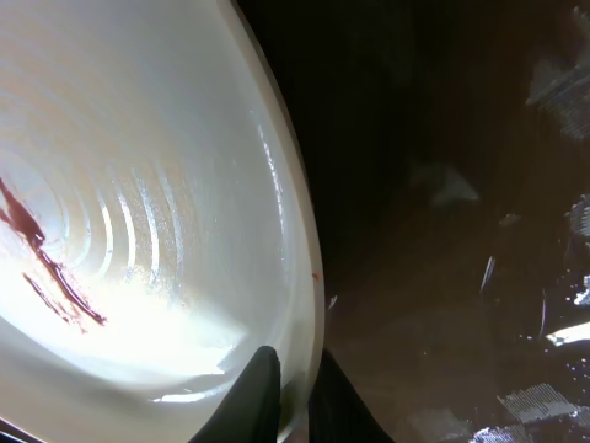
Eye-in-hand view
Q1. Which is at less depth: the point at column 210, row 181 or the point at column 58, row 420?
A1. I'd say the point at column 210, row 181.

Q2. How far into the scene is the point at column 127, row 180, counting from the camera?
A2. 10.4 cm or so.

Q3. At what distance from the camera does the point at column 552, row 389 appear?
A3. Around 8.9 cm.

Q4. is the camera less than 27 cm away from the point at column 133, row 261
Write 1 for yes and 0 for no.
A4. 1

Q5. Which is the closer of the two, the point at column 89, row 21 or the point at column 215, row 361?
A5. the point at column 89, row 21

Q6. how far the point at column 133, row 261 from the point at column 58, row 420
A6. 9.5 cm

